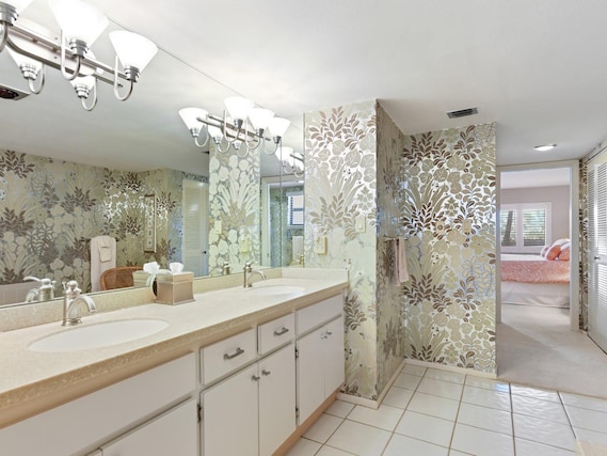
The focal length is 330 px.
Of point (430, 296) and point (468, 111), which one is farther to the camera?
point (430, 296)

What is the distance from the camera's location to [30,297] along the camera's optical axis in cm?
124

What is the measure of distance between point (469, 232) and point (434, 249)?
34 centimetres

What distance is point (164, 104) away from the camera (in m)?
1.86

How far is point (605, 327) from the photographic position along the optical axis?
3.40 metres

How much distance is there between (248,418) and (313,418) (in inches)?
31.2

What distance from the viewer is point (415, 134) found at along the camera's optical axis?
3179 millimetres

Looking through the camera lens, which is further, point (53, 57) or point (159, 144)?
point (159, 144)

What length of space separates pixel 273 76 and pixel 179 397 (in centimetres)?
177

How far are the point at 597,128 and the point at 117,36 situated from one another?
389cm

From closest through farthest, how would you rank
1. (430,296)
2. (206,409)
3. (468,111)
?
1. (206,409)
2. (468,111)
3. (430,296)

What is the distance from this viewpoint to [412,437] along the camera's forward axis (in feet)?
6.56

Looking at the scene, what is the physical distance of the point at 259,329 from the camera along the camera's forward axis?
1.58m

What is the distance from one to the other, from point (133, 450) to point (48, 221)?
91 cm

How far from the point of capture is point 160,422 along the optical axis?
106 centimetres

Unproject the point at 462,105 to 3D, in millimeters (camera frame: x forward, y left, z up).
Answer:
(2474, -1192, 919)

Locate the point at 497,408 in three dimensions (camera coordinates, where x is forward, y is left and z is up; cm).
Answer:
(233, -137, -127)

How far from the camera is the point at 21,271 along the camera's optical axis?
1230mm

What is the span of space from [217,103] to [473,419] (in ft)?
8.77

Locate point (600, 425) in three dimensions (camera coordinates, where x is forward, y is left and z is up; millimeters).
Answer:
(2117, -1895, -1261)

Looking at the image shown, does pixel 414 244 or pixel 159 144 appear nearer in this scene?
pixel 159 144

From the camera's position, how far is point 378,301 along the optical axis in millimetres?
2409

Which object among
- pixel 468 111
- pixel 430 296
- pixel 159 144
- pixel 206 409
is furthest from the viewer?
pixel 430 296
